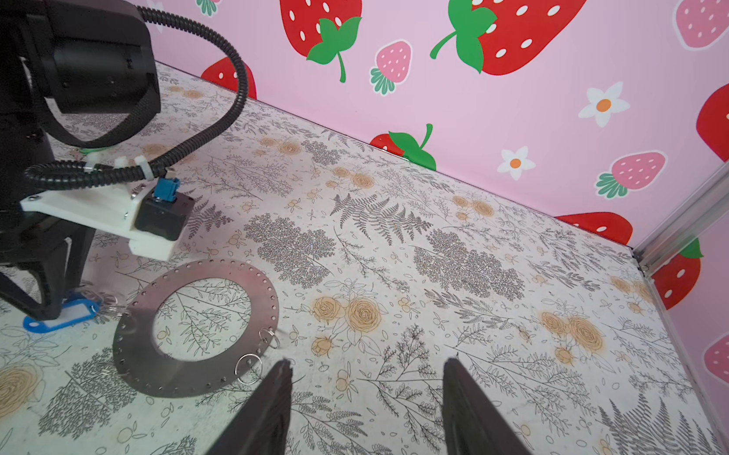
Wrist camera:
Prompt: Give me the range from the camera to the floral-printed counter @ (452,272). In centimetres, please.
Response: 39.7cm.

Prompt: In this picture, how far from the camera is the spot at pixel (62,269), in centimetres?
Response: 23.3cm.

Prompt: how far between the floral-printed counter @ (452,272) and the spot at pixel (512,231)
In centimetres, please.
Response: 16.4cm.

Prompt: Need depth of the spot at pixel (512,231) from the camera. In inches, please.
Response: 19.1in.

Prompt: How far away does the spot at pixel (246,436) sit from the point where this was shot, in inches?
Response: 2.6in.

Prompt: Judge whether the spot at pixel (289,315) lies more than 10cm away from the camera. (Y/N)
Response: Y.

